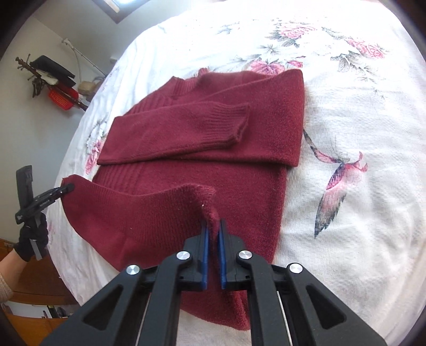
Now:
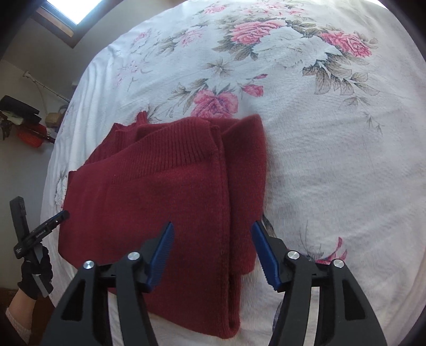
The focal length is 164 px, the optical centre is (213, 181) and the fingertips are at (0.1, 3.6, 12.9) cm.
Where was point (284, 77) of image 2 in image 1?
[317, 59]
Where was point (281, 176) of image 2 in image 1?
[315, 107]
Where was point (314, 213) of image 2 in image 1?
[339, 131]
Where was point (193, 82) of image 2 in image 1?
[249, 55]
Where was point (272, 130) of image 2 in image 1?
[309, 84]
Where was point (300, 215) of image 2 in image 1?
[330, 130]
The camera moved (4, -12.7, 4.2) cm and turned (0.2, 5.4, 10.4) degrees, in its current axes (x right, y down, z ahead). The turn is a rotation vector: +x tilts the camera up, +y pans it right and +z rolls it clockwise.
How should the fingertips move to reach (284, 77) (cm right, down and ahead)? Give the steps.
Same point in image 1: (317, 59)
Lens distortion: too large to triangulate
Depth ≈ 18.6 cm
Right of the camera ≈ 10.4 cm
Down from the camera ≈ -15.1 cm
Offset = (right, down, depth) − fingertips = (10.4, -15.1, 18.6) − (0.1, 3.6, 12.9) = (10.3, -18.7, 5.7) cm
Would the fingertips close on that exact spot? no
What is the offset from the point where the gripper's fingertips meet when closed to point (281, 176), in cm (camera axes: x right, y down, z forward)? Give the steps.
Same point in image 1: (315, 107)
Lens distortion: too large to triangulate
Depth ≈ 16.1 cm
Right of the camera ≈ 7.2 cm
Down from the camera ≈ -0.5 cm
Offset = (right, down, depth) − fingertips = (7.2, -0.5, 16.1) − (0.1, 3.6, 12.9) = (7.1, -4.1, 3.2) cm
Would the fingertips close on that exact spot? no
